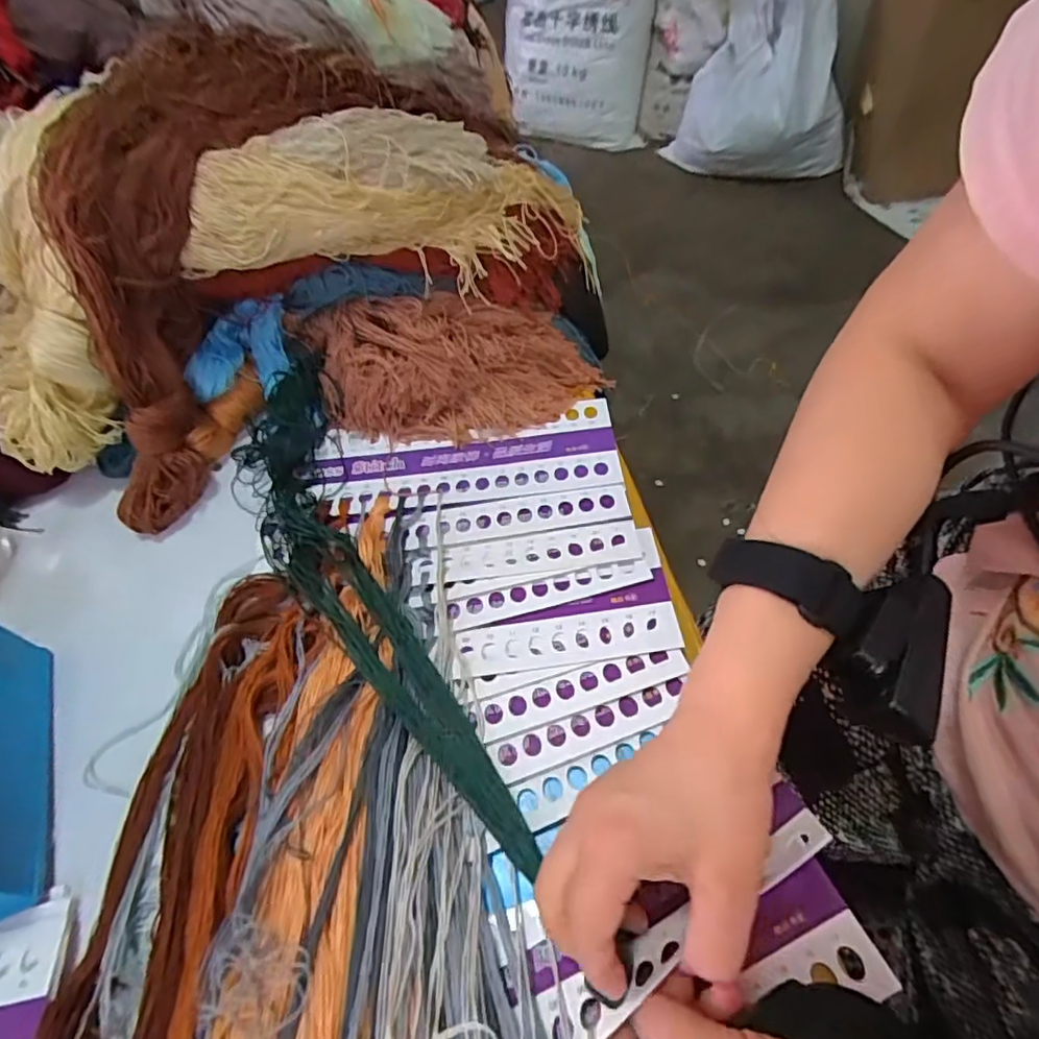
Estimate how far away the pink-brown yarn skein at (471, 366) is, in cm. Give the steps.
Endpoints: (326, 401), (601, 372)
True size ≈ 19.7 cm
Size in pixels = √((601 − 326)² + (401 − 372)²) = 277 px
Focal length ≈ 630 px
Depth = focal length × true size / size in pixels = 630 × 19.7 / 277 = 44.8 cm
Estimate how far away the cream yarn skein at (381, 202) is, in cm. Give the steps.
Endpoints: (191, 192), (582, 212)
True size ≈ 25.7 cm
Size in pixels = √((582 − 191)² + (212 − 192)²) = 392 px
Depth = focal length × true size / size in pixels = 630 × 25.7 / 392 = 41.3 cm
